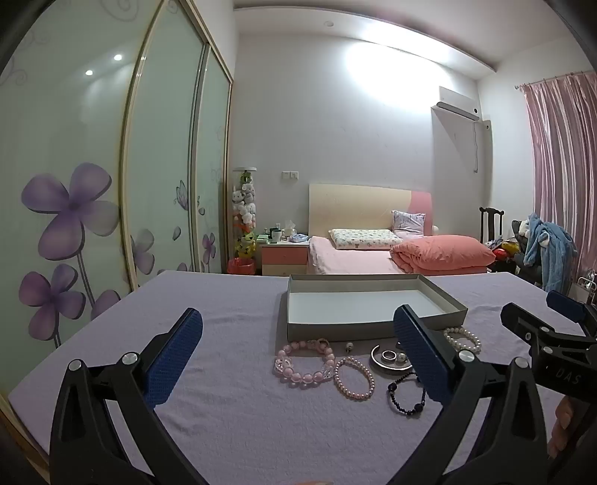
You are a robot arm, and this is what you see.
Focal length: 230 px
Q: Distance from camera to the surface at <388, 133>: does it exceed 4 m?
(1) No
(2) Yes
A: 1
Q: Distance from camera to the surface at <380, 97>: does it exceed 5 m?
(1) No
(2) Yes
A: 1
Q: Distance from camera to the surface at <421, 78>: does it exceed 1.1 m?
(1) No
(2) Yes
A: 2
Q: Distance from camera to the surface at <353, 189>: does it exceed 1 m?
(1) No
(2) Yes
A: 2
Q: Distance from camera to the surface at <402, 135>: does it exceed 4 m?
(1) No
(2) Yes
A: 1
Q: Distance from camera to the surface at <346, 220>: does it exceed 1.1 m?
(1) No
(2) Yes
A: 2
